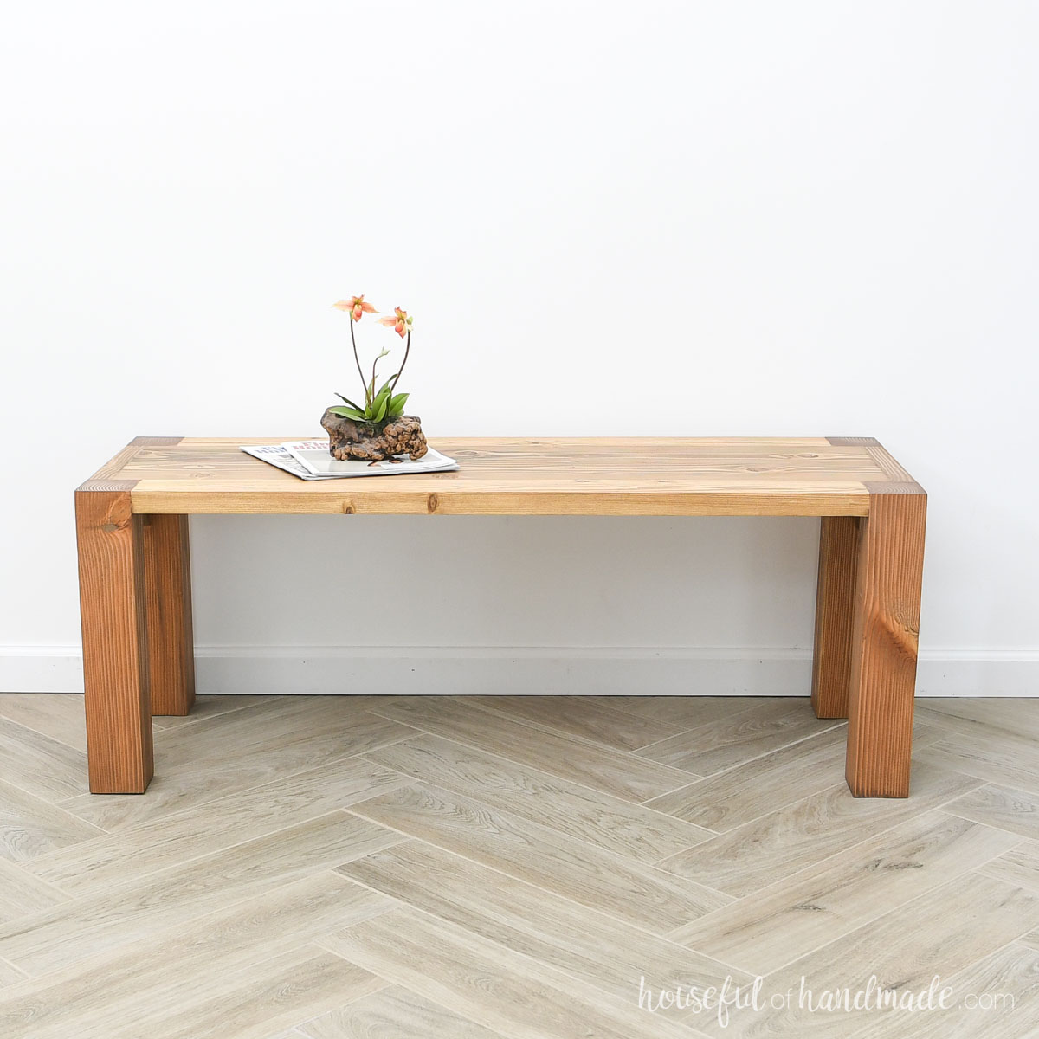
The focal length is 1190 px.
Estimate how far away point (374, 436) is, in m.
2.23
